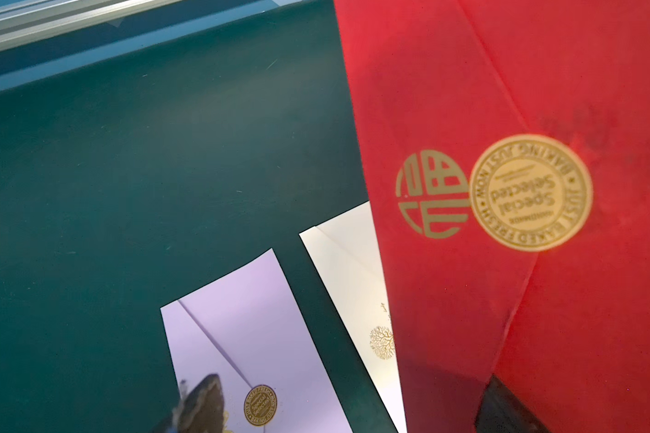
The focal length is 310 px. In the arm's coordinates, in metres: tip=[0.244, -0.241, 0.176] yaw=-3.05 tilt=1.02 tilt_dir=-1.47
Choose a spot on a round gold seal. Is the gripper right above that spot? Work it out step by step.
Round gold seal: pixel (259, 405)
Going straight down, the gripper lands at: (352, 394)
Gap right in the image ≈ -0.071 m
Gap up in the image ≈ -0.007 m
Image right, in the arm's axes = (cos(yaw), sin(yaw)) = (cos(-3.05), sin(-3.05)) = (-0.996, -0.091)
Image up, in the arm's axes = (-sin(yaw), cos(yaw)) = (0.091, -0.996)
Move = gap right × image right + gap up × image up = -0.071 × (-0.996, -0.091) + (-0.007) × (0.091, -0.996) = (0.070, 0.013) m
New position = tip + move = (0.244, -0.241) + (0.070, 0.013) = (0.314, -0.228) m
Distance to move = √(0.070² + 0.013²) = 0.071 m
Lined up (within 0.02 m)? 0.071 ≥ 0.02, so no
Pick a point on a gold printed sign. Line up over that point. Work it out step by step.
Gold printed sign: pixel (431, 177)
Going straight down, the gripper lands at: (352, 394)
Gap right in the image ≈ 0.023 m
Gap up in the image ≈ 0.039 m
Image right, in the arm's axes = (cos(yaw), sin(yaw)) = (cos(-3.05), sin(-3.05)) = (-0.996, -0.091)
Image up, in the arm's axes = (-sin(yaw), cos(yaw)) = (0.091, -0.996)
Move = gap right × image right + gap up × image up = 0.023 × (-0.996, -0.091) + 0.039 × (0.091, -0.996) = (-0.019, -0.041) m
New position = tip + move = (0.244, -0.241) + (-0.019, -0.041) = (0.225, -0.282) m
Distance to move = √((-0.019)² + (-0.041)²) = 0.045 m
Already lined up (within 0.02 m)? 0.045 ≥ 0.02, so no
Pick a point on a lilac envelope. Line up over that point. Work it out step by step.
Lilac envelope: pixel (238, 334)
Going straight down, the gripper lands at: (352, 394)
Gap right in the image ≈ -0.095 m
Gap up in the image ≈ 0.041 m
Image right, in the arm's axes = (cos(yaw), sin(yaw)) = (cos(-3.05), sin(-3.05)) = (-0.996, -0.091)
Image up, in the arm's axes = (-sin(yaw), cos(yaw)) = (0.091, -0.996)
Move = gap right × image right + gap up × image up = -0.095 × (-0.996, -0.091) + 0.041 × (0.091, -0.996) = (0.098, -0.032) m
New position = tip + move = (0.244, -0.241) + (0.098, -0.032) = (0.342, -0.273) m
Distance to move = √(0.098² + (-0.032)²) = 0.103 m
Already lined up (within 0.02 m)? 0.103 ≥ 0.02, so no
